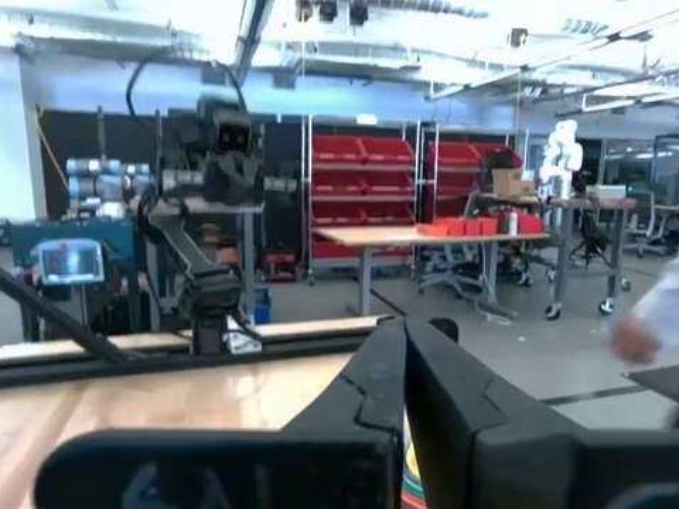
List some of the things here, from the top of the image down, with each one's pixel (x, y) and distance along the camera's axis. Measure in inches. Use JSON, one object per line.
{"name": "red storage bin", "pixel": [326, 149], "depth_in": 170.2}
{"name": "red storage bin", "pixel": [388, 150], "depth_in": 176.3}
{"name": "metal shelving rack", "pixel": [354, 174], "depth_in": 173.2}
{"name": "cardboard box", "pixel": [507, 183], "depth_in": 156.3}
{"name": "red storage bin", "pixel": [375, 183], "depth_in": 175.3}
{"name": "red storage bin", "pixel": [324, 183], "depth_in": 171.4}
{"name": "red storage bin", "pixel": [388, 214], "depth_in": 177.3}
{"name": "red storage bin", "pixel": [324, 214], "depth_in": 172.5}
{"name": "red storage bin", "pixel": [528, 224], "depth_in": 141.9}
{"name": "red storage bin", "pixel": [456, 226], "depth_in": 135.5}
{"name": "red storage bin", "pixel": [487, 226], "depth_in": 137.6}
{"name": "office chair", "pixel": [645, 232], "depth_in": 236.8}
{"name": "wooden workbench", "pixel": [367, 239], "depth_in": 129.6}
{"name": "office chair", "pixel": [456, 266], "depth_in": 179.0}

